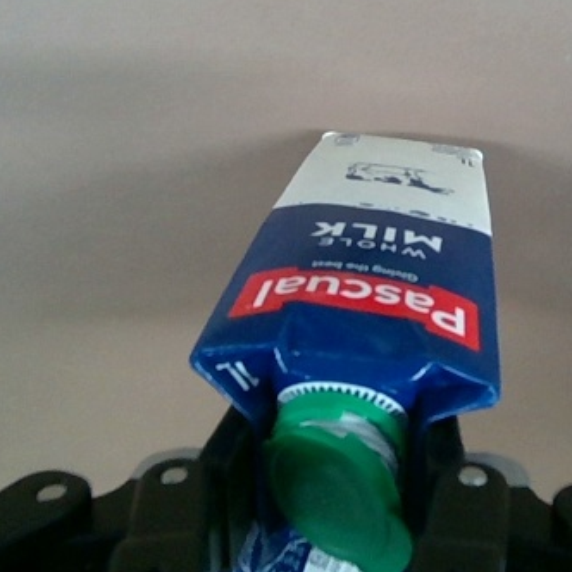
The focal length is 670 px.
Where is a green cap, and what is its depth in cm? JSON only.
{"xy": [333, 481], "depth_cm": 12.5}
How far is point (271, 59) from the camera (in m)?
0.336
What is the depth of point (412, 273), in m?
0.165
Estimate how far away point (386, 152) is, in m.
0.259
